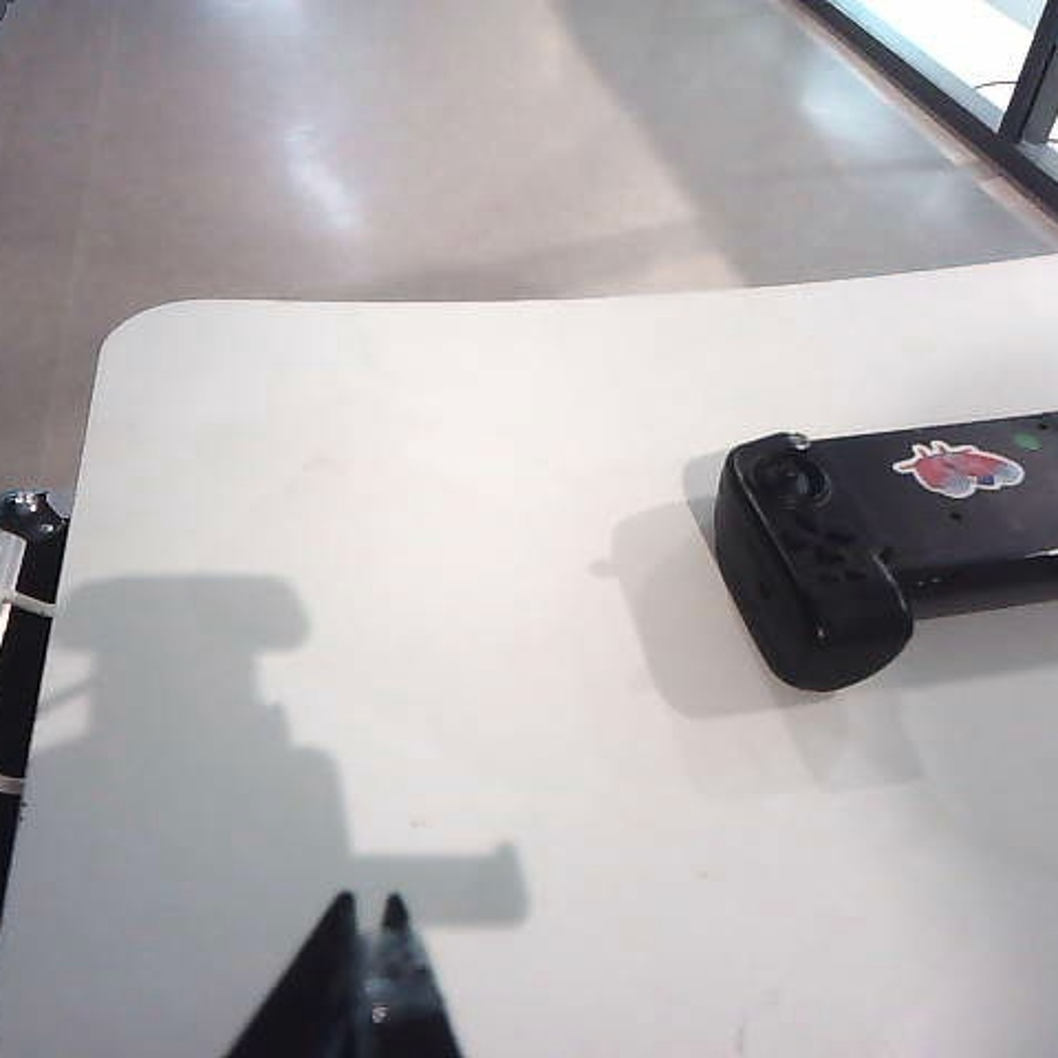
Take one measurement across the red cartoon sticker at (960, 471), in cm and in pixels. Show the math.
True size ≈ 4.8 cm
Edges: (898, 462), (1022, 481)
Apparent size = √((1022 - 898)² + (481 - 462)²) = 125 px
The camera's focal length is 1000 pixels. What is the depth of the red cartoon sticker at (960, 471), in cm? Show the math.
Distance from the camera = focal length × true size / apparent size = 1000 × 4.8 / 125 = 38.4 cm
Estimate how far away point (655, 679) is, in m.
0.369
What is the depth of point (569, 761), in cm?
34.4
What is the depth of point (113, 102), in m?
2.521
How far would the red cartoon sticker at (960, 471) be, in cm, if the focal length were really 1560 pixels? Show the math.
Distance from the camera = focal length × true size / apparent size = 1560 × 4.8 / 125 = 59.9 cm
